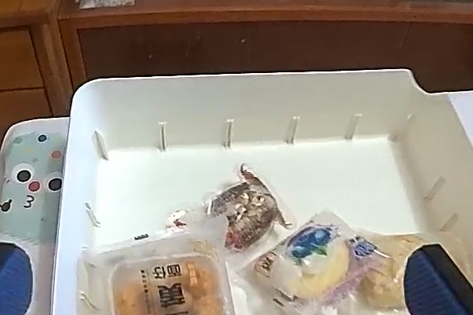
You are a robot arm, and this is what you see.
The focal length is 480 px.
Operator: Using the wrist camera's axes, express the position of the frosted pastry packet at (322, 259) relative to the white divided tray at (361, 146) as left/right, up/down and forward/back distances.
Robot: left: 6.6 cm, then down: 7.4 cm, then back: 12.3 cm
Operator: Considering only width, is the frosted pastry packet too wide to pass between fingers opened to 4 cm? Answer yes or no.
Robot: yes
